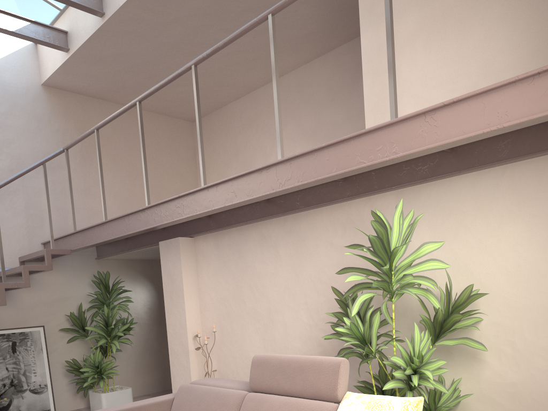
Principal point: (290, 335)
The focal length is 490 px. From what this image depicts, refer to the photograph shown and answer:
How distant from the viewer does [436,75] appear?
3.26 metres

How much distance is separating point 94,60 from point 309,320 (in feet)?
14.0

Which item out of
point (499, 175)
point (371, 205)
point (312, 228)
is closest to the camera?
point (499, 175)

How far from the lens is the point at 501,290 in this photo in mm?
3021

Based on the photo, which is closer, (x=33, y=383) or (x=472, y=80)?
(x=472, y=80)

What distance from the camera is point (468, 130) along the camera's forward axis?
236 cm

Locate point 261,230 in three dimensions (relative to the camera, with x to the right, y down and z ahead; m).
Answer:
(-0.26, -0.96, 4.45)

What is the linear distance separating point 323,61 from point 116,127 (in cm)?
310

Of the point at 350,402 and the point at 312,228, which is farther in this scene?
the point at 312,228

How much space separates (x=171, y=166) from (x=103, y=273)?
222 cm

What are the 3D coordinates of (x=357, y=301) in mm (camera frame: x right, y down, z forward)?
(397, -198, 2862)

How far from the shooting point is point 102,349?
256 inches

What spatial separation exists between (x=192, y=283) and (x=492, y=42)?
134 inches

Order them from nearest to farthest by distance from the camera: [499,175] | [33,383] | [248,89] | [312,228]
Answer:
1. [499,175]
2. [312,228]
3. [33,383]
4. [248,89]

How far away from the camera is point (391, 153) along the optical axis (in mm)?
2660

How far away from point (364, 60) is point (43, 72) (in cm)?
464

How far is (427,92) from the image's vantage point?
331cm

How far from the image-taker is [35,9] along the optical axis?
18.4ft

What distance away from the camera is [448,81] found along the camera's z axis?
321 cm

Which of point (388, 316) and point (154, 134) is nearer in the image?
point (388, 316)

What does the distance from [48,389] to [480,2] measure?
19.6 feet

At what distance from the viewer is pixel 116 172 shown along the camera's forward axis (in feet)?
22.9

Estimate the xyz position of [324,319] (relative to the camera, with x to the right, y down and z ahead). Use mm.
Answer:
(280, -128, 4047)
